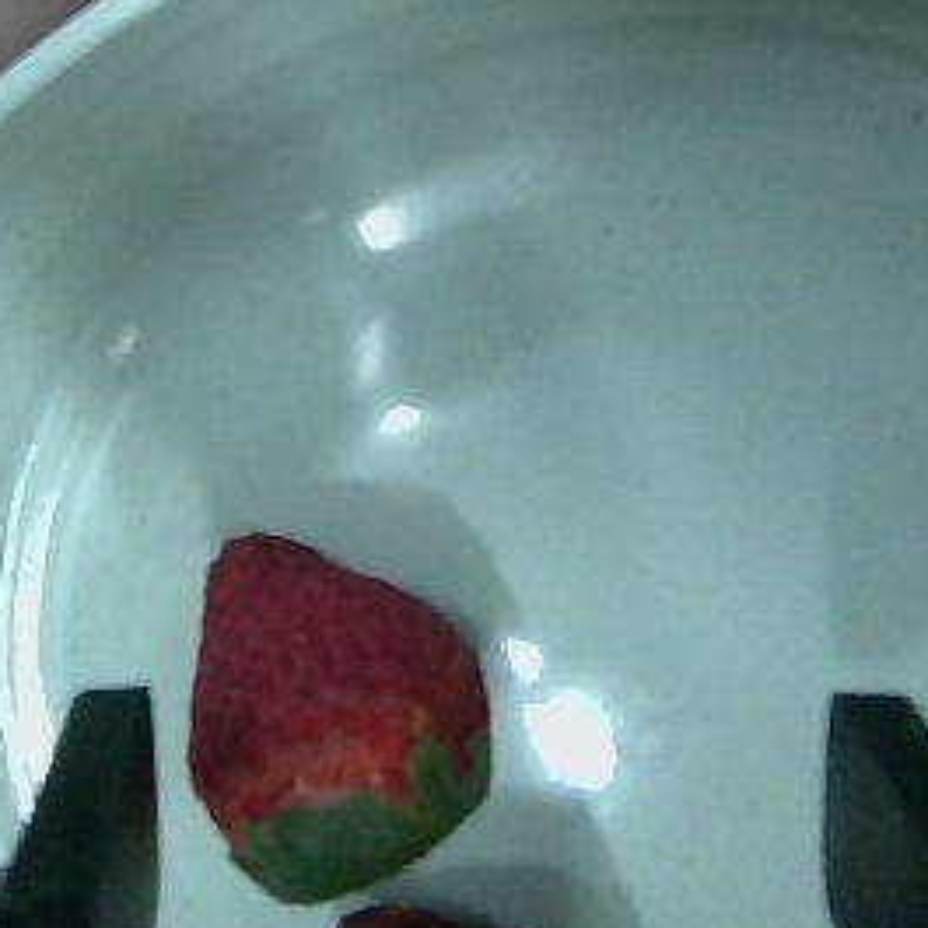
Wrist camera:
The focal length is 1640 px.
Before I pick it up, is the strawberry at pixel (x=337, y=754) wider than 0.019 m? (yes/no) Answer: yes
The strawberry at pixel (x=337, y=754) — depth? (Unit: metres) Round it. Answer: 0.18 m
